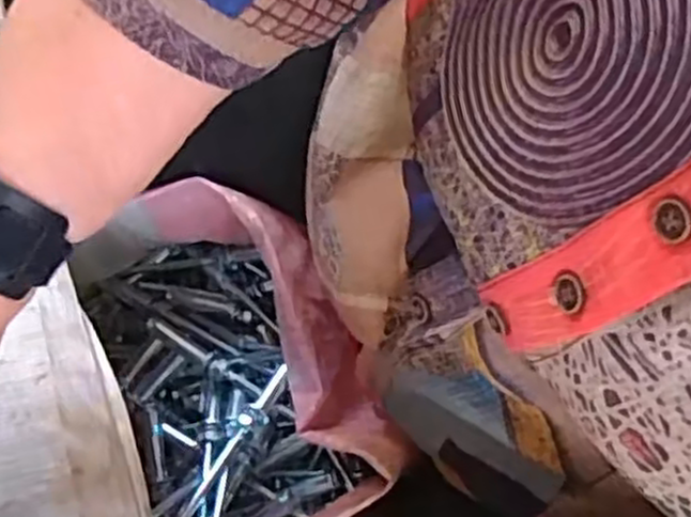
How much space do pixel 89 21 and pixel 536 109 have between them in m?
0.154

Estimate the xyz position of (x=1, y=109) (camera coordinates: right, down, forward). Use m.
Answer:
(-0.119, -0.052, 0.290)

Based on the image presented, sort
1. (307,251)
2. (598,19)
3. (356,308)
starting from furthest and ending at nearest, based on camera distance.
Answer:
(307,251) > (356,308) > (598,19)

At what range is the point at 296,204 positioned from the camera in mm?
505

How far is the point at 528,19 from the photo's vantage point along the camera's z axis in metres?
0.250

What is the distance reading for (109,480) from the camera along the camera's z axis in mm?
374

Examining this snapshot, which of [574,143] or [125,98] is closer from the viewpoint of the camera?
[574,143]

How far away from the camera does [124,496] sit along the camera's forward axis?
37.6 cm

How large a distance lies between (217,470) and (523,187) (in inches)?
10.79

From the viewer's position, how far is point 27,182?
0.287 m

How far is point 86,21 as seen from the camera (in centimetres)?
28.8

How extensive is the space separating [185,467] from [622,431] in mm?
313

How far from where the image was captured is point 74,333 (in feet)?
1.284

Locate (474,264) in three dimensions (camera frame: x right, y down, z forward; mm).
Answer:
(46, 2, 298)

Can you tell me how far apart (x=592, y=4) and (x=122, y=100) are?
161 millimetres

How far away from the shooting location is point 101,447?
0.376 meters

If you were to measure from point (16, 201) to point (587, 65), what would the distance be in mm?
191

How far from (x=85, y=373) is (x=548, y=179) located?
23.7 centimetres

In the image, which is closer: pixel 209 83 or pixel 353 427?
pixel 209 83

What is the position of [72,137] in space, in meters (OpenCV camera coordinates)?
(-0.094, -0.042, 0.288)

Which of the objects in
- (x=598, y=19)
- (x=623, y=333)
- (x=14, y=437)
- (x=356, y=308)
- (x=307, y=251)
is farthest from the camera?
(x=307, y=251)

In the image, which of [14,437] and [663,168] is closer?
[663,168]

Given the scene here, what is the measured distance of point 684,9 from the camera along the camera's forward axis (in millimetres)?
210
